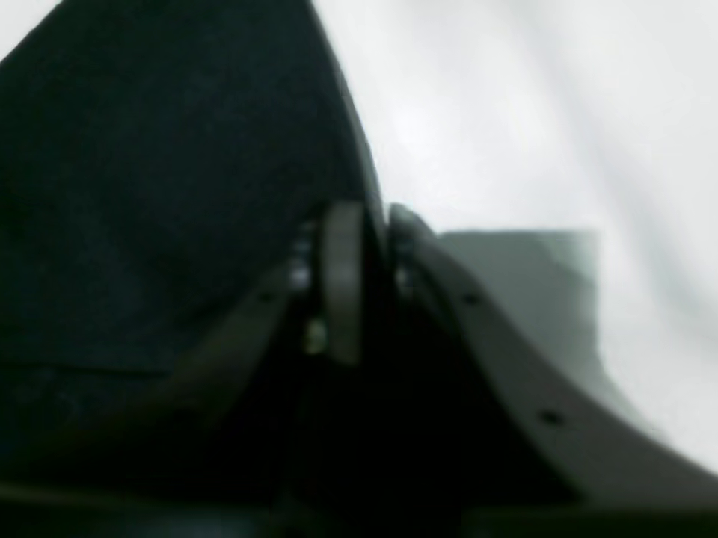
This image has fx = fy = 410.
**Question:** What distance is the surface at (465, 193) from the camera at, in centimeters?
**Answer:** 11.4 centimeters

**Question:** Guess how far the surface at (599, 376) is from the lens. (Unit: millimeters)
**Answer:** 110 millimeters

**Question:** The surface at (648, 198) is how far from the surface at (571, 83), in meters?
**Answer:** 0.035 meters

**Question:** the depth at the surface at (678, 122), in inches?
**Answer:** 3.9 inches

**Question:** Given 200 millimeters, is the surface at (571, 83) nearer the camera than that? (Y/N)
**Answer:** Y

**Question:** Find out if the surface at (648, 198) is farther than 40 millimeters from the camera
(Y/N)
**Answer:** Y

